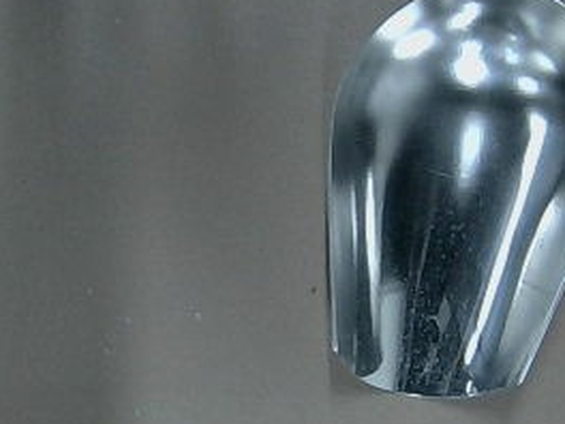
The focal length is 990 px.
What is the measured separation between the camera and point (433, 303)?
14.21 inches

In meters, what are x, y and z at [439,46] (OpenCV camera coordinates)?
(0.053, -0.056, 0.356)

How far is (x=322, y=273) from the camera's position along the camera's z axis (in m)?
0.38

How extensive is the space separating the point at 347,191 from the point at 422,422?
3.70 inches

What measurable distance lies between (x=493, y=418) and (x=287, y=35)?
0.17 metres

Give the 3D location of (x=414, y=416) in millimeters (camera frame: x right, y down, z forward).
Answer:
(50, 78, 378)

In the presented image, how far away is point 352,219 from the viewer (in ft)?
1.18

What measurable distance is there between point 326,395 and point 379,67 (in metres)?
0.12

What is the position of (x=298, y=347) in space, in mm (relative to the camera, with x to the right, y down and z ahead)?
(6, 52, 379)

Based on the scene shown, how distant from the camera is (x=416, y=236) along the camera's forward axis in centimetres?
36.0

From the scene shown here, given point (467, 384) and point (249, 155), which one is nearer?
point (467, 384)

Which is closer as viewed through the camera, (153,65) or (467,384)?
(467,384)

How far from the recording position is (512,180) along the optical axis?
0.36m

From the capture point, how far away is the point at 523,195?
1.176ft

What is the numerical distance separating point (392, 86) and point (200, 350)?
0.12 m

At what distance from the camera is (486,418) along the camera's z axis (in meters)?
0.38

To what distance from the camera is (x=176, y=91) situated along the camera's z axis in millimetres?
388

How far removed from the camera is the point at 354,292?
0.36 meters

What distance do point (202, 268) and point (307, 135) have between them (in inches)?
2.55

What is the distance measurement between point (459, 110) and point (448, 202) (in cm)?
3.2
